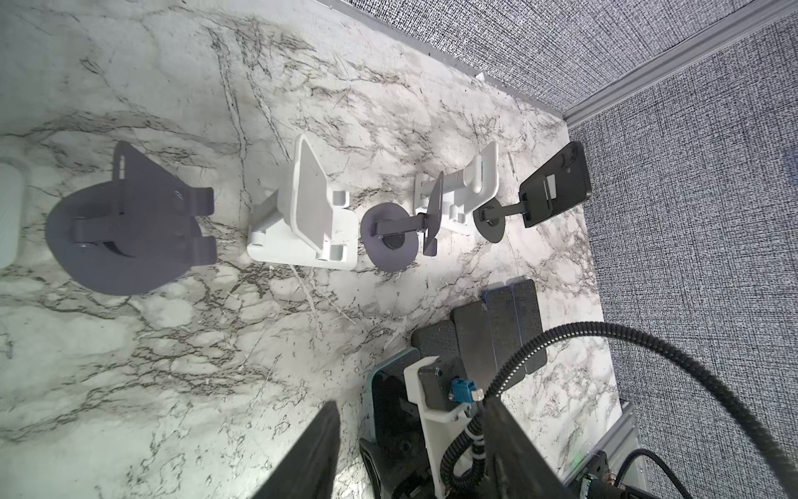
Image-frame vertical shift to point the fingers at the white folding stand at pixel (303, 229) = Up
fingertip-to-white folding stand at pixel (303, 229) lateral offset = 2.7 inches to the left
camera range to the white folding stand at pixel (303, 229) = 7.4 inches
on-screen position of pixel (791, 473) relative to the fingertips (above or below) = Below
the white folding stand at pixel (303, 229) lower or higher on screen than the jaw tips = Higher
